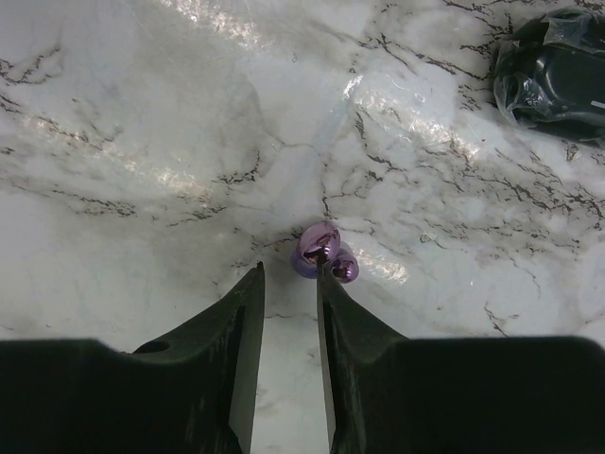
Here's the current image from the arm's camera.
1. Please report the distance between the lens and the point at (25, 223). (Unit: cm) Digits only.
14.6
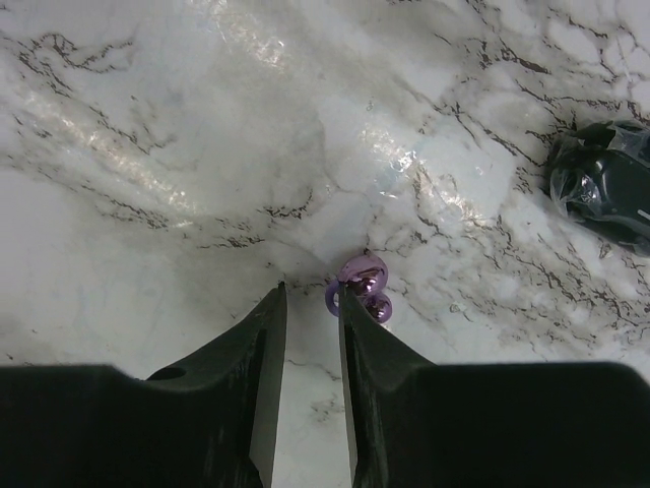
2. Please report the distance between the lens and the point at (291, 259). (Unit: cm) Digits only.
15.6
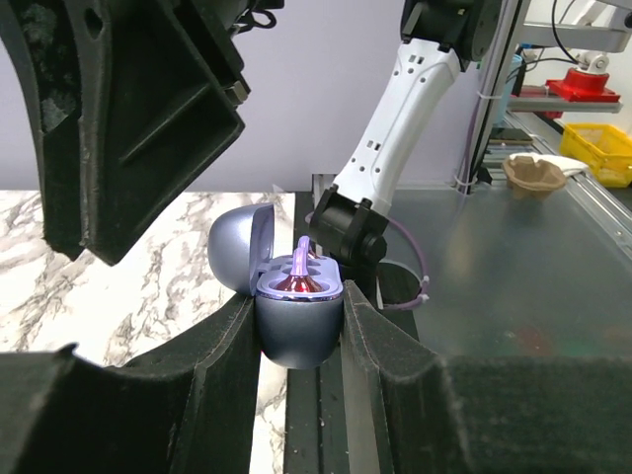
3. Please report the distance between the lens and the point at (99, 53). (Unit: cm) Digits only.
12.8
